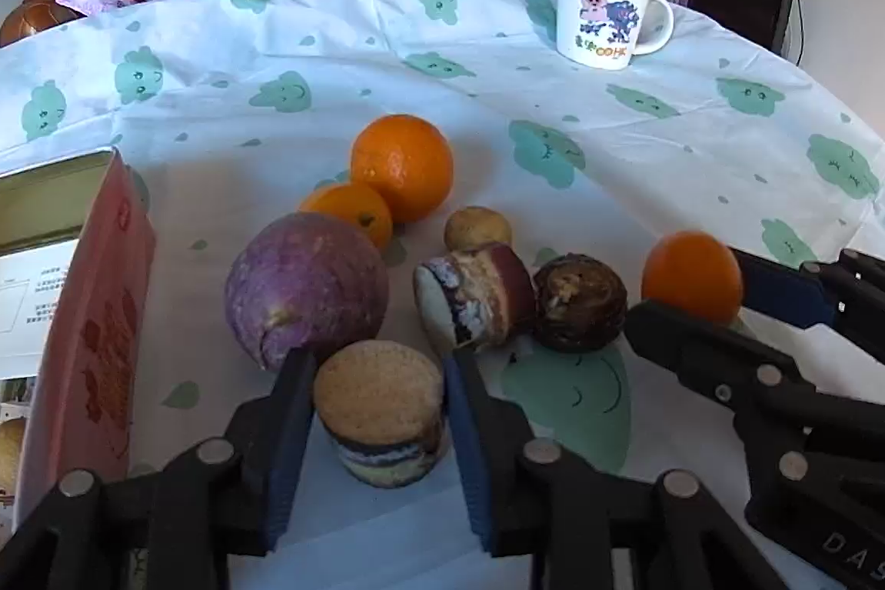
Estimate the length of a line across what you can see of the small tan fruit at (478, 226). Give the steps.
Actual size ~ 2.6 cm
Opposite edges: (443, 231), (510, 223)
Size in pixels = sqrt((510 - 443)**2 + (231 - 223)**2) = 67 px
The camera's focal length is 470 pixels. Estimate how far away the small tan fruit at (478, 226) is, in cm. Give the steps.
Distance = focal length * actual size / size in pixels = 470 * 2.6 / 67 = 18.2 cm
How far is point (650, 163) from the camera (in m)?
0.248
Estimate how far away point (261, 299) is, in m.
0.124
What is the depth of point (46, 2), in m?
1.770
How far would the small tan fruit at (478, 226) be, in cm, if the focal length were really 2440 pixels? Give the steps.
Distance = focal length * actual size / size in pixels = 2440 * 2.6 / 67 = 94.7 cm
